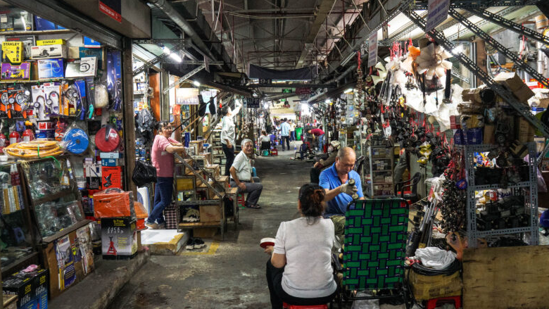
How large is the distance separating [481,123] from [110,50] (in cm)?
508

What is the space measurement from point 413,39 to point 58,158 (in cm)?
635

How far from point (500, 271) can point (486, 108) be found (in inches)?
58.8

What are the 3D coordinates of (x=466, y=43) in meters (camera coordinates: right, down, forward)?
(2.98, -1.73, 6.83)

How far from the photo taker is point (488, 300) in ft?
12.9

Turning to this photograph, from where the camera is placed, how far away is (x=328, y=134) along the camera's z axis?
18.4 metres

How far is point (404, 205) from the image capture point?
3.72 meters

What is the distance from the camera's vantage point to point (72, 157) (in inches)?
257

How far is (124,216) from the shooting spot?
5.34 meters

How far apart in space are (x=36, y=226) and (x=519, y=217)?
463 cm

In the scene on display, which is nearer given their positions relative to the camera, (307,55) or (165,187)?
(165,187)

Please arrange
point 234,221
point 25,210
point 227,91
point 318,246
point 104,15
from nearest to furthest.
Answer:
point 318,246, point 25,210, point 104,15, point 234,221, point 227,91

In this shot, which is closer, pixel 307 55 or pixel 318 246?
pixel 318 246

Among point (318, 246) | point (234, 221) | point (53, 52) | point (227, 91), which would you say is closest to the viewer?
point (318, 246)

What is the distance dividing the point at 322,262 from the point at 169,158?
164 inches

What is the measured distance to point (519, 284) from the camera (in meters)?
3.96

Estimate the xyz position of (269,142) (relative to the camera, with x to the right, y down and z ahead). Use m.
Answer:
(-0.28, -0.71, 25.75)

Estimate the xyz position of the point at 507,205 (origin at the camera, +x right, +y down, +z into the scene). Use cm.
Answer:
(215, 48, 404)

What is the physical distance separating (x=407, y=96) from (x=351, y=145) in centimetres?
652

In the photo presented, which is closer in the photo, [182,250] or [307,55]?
[182,250]

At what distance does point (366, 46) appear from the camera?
26.6 ft

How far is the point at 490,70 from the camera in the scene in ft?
21.1

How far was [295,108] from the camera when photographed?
3909 centimetres
